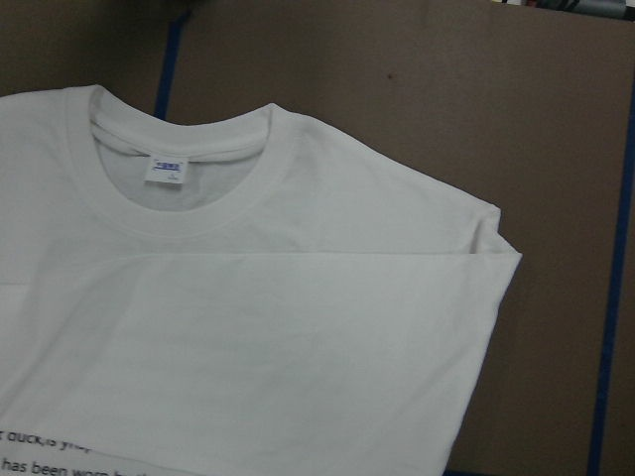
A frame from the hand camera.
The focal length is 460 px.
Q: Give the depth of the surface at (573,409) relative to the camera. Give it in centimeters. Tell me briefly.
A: Somewhere near 37.5 cm.
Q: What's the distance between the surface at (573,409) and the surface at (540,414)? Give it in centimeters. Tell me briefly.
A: Roughly 2.9 cm in a straight line.
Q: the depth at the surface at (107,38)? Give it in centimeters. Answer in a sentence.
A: The camera is 38.3 cm from the surface at (107,38).
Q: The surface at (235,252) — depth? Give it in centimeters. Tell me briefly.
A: 37.5 cm or so.
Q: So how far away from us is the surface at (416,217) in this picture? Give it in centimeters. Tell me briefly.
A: About 38.2 cm.
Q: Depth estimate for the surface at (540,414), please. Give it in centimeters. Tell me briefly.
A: Roughly 37.4 cm from the viewpoint.
